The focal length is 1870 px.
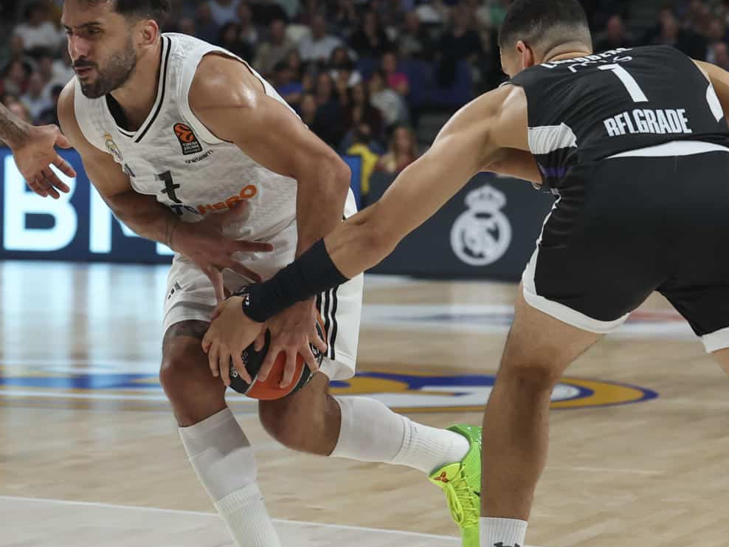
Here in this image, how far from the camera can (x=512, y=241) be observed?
15502 mm

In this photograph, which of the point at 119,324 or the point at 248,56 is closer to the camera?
the point at 119,324

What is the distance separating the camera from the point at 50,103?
18953mm

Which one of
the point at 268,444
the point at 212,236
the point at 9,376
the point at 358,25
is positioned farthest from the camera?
the point at 358,25

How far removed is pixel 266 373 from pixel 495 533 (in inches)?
27.0

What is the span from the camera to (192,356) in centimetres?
489

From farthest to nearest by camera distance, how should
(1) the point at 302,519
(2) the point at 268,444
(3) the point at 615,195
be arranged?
(2) the point at 268,444, (1) the point at 302,519, (3) the point at 615,195

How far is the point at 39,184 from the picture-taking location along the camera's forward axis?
16.9 ft

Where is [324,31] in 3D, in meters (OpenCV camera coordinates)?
(-0.43, -2.56, 19.74)

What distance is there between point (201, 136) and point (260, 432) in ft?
10.7

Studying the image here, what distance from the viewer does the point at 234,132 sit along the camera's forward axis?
16.0 feet

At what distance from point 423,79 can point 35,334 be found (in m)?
8.20

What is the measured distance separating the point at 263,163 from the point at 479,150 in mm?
730

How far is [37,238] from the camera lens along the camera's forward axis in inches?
654

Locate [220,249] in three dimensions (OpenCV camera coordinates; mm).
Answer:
(-394, -65, 5104)

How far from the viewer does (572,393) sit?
9.34 m

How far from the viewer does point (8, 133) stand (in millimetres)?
5201

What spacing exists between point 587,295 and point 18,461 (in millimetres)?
3403

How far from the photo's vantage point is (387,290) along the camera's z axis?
1466 centimetres

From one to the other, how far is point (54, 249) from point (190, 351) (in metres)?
11.9

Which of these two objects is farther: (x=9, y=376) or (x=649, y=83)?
(x=9, y=376)

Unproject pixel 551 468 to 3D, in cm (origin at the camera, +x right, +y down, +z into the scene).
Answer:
(71, 74, 718)
